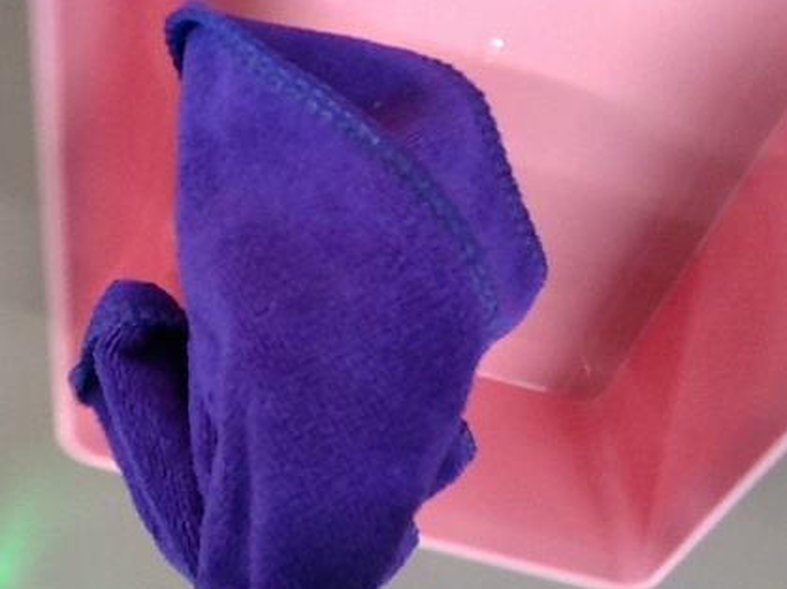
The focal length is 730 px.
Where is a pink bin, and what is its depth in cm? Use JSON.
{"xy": [731, 266], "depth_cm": 27.9}
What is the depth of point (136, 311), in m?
0.166
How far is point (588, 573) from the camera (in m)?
0.297
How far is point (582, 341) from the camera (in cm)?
34.5
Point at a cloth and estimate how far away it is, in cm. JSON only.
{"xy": [317, 360], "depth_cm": 12.3}
